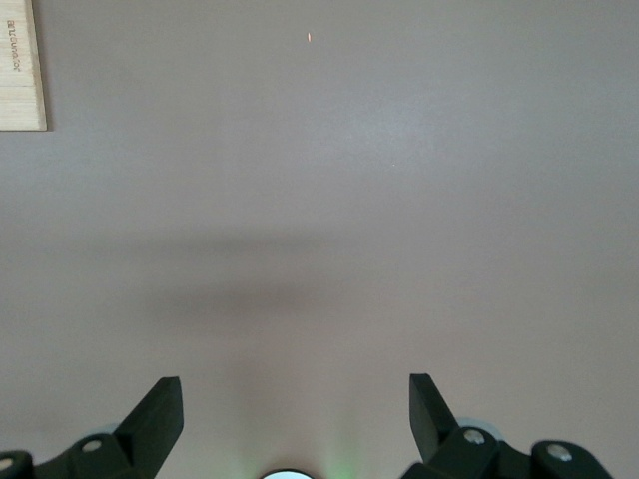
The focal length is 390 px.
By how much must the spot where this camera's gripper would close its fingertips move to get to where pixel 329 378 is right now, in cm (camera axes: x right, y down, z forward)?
(2.5, 17.9, 50.4)

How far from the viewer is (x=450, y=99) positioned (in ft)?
1.920

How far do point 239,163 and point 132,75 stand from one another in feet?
0.684

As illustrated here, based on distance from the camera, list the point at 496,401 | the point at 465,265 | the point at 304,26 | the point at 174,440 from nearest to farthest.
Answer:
the point at 174,440, the point at 304,26, the point at 465,265, the point at 496,401

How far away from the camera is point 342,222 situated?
0.621 meters

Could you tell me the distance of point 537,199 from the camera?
60.9cm

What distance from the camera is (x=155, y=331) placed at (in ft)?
2.162

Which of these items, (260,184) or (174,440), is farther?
(260,184)

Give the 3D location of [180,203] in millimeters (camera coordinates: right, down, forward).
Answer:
(-228, -61, 620)

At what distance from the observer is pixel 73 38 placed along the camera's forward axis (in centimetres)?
57.9

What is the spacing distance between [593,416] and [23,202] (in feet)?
3.394

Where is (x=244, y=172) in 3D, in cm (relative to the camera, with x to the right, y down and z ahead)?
(-12.3, -10.9, 61.0)

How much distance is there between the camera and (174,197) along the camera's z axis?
61.9 centimetres

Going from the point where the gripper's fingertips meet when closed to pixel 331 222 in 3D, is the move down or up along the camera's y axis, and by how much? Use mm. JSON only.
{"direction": "up", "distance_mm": 90}

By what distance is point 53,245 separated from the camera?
0.636m

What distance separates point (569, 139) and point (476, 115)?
15.0cm

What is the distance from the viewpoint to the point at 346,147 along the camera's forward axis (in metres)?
0.601

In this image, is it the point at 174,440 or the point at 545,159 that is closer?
the point at 174,440

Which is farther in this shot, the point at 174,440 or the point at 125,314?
the point at 125,314

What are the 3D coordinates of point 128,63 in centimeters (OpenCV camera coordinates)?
(-29.5, -27.2, 58.4)

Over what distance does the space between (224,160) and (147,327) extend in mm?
316

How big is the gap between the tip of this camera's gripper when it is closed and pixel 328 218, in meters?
0.467

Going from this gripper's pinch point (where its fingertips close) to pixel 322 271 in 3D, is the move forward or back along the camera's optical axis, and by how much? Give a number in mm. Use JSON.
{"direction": "forward", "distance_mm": 472}

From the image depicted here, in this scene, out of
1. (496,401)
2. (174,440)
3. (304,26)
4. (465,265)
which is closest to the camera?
(174,440)

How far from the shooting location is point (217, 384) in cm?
67.4

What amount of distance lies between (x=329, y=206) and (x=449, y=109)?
0.772ft

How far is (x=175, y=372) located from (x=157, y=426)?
23.84 inches
